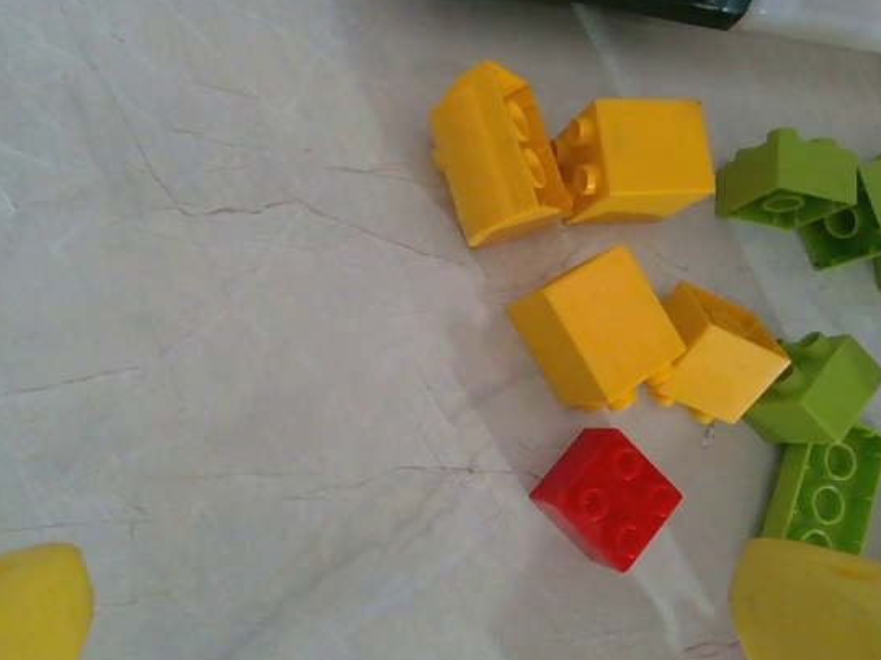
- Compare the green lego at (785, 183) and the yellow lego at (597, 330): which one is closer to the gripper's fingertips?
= yellow lego
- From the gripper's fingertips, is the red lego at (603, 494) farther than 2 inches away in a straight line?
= Yes
